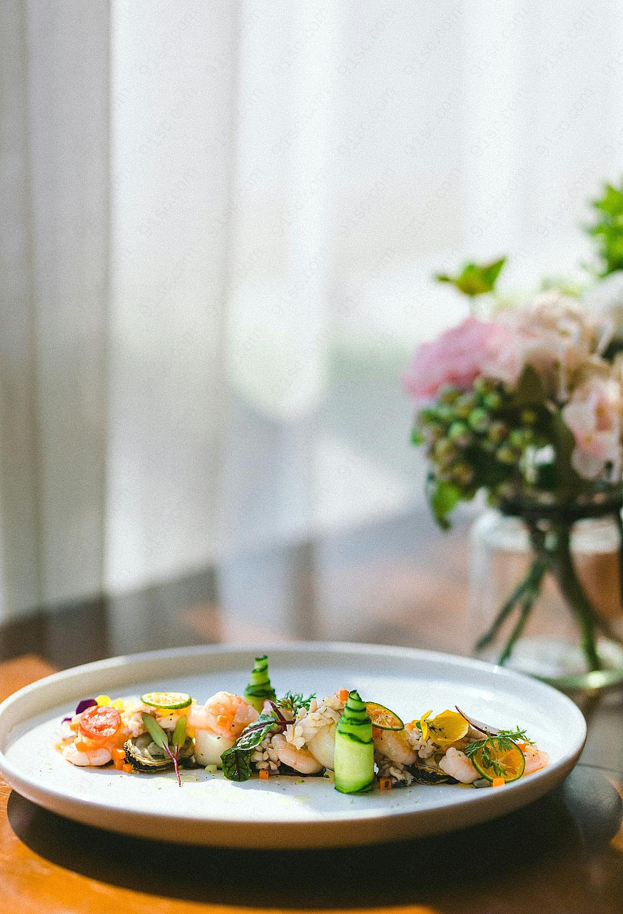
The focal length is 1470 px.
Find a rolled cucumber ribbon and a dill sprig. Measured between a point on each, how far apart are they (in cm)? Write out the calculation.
Rolled cucumber ribbon: at (355, 749), depth ≈ 69.9 cm
Dill sprig: at (496, 747), depth ≈ 72.0 cm
Offset in the image plane ≈ 7.0 cm
Depth offset = 72.0 − 69.9 = 2.1 cm
Straight-line distance = √(offset in the image plane² + depth offset²) = √(7.0² + 2.1²) = 7.3 cm
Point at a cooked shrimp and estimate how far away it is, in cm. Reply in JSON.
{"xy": [223, 714], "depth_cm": 73.6}
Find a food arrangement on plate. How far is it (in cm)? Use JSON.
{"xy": [292, 740], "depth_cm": 71.8}
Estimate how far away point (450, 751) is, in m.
0.711
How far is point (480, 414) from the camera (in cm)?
89.1
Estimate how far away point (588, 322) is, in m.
0.912
